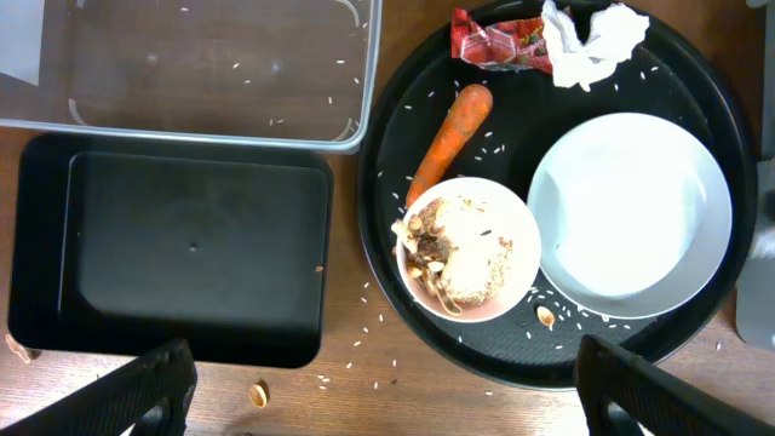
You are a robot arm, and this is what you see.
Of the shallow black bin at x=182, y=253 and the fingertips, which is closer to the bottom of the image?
the fingertips
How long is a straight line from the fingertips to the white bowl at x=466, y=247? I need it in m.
around 0.266 m
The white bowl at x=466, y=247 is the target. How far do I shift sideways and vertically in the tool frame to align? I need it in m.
right 0.070 m, then down 0.105 m
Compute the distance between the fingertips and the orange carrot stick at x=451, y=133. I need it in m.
around 0.282 m
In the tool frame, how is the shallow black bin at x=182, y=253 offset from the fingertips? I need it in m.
left 0.199 m, then down 0.124 m, then forward 0.253 m
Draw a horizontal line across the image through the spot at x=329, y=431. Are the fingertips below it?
no
